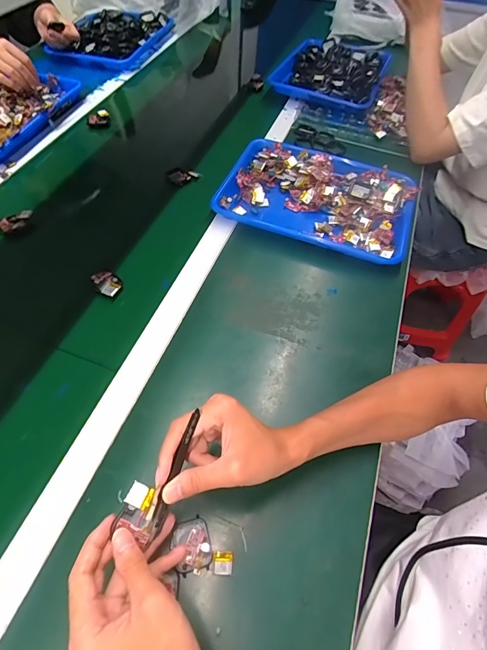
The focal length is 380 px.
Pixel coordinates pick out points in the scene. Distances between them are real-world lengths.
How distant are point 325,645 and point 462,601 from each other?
13.2 centimetres

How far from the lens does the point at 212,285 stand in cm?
57.6

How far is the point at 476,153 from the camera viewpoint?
0.72 m

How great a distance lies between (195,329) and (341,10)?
114.8 cm

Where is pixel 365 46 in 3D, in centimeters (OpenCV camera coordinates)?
(33.6, -76.3, 103.1)

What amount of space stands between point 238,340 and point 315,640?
32.8 centimetres

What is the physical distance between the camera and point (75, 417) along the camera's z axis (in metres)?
0.47

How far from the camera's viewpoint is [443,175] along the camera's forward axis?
94.8cm

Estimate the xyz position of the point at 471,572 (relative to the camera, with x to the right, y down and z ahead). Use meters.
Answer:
(0.211, 0.228, 0.347)

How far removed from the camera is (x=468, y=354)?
1319mm

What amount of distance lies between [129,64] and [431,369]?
1014 mm

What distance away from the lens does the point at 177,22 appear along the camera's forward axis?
1073 millimetres

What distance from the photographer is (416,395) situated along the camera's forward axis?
16.35 inches

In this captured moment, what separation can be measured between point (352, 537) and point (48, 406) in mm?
377

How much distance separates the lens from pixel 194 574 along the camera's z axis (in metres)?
0.36

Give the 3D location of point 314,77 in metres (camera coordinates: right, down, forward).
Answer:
(0.167, -0.583, 0.884)

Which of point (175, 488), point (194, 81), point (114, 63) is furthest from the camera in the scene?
point (194, 81)

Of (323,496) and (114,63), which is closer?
(323,496)

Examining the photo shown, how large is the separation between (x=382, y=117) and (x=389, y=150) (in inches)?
3.67

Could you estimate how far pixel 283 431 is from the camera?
36.9cm

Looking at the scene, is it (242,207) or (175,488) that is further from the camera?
(242,207)

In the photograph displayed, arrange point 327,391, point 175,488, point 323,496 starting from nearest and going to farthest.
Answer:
point 175,488, point 323,496, point 327,391

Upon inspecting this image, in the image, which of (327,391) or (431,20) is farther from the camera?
(431,20)
